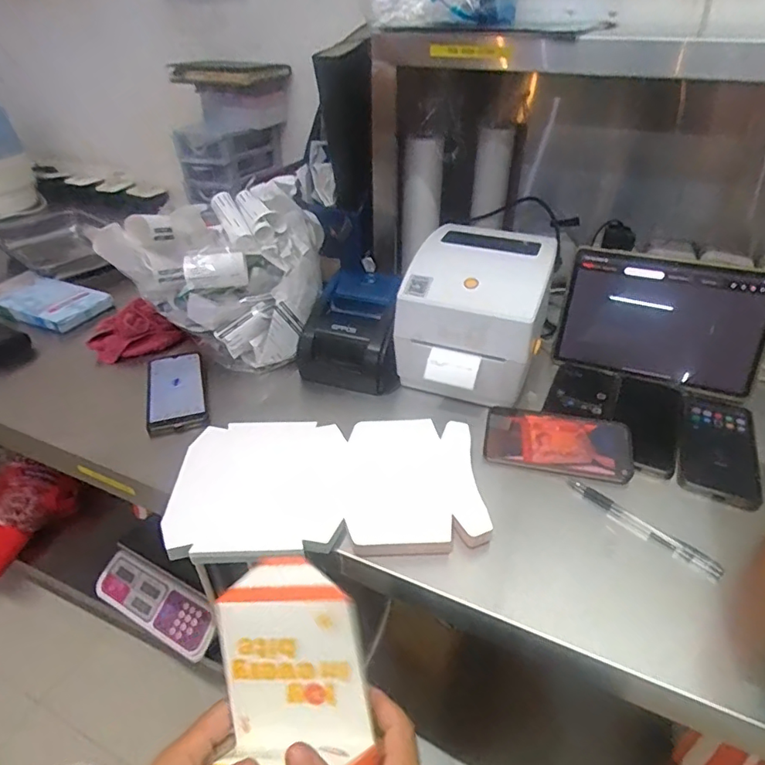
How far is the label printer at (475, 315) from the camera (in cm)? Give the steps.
Edge pixels: (485, 229), (453, 399)
True size across the view: about 23.2 cm
Size in the image = sqrt((485 - 453)^2 + (399 - 229)^2) = 173 px
Focal length: about 520 px
Depth = focal length * true size / size in the image = 520 * 23.2 / 173 = 69.7 cm
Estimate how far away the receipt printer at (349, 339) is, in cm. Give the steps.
Edge pixels: (348, 270), (348, 390)
True size across the view: about 17.1 cm
Size in the image = 390 - 270 = 120 px
Depth = focal length * true size / size in the image = 520 * 17.1 / 120 = 74.1 cm
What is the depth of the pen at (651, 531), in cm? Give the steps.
Edge pixels: (568, 483), (723, 574)
True size across the view: about 18.4 cm
Size in the image = sqrt((723 - 568)^2 + (574 - 483)^2) = 180 px
Depth = focal length * true size / size in the image = 520 * 18.4 / 180 = 53.2 cm
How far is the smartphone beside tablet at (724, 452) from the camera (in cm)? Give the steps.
Edge pixels: (720, 401), (720, 502)
True size across the view: about 12.1 cm
Size in the image = 502 - 401 = 101 px
Depth = focal length * true size / size in the image = 520 * 12.1 / 101 = 62.3 cm
